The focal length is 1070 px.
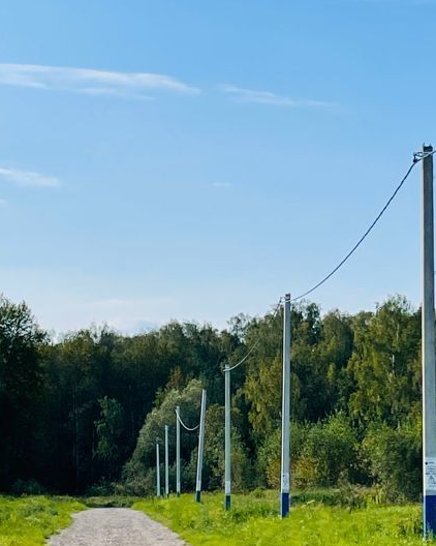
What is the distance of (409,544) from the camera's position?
18173 millimetres

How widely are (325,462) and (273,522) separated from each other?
47098 millimetres

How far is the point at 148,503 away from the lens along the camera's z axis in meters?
75.6

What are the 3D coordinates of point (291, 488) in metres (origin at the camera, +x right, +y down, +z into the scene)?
(5.13, 14.93, 73.29)

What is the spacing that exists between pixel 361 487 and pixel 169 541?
3986 cm

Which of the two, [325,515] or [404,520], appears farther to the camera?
[325,515]

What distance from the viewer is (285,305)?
34.2 meters

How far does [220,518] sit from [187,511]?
10.2 metres

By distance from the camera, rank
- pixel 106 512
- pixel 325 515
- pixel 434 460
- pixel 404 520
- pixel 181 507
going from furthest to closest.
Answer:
1. pixel 106 512
2. pixel 181 507
3. pixel 325 515
4. pixel 404 520
5. pixel 434 460

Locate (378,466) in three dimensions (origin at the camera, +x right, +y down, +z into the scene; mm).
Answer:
(9773, 11788, 64550)

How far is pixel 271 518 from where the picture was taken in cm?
3131

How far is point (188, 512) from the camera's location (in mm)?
44164

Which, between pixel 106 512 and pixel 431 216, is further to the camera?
pixel 106 512

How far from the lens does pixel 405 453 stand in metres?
63.6

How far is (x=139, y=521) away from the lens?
46.7 m

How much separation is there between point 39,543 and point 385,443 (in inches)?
1507

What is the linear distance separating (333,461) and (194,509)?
31551 millimetres

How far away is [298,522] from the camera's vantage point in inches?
1097

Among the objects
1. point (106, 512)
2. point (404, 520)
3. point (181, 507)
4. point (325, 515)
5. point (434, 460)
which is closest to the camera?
point (434, 460)

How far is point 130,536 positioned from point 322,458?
42.3m

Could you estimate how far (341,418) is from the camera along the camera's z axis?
3096 inches

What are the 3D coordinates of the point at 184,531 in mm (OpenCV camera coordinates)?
(-1132, 8731, 35633)
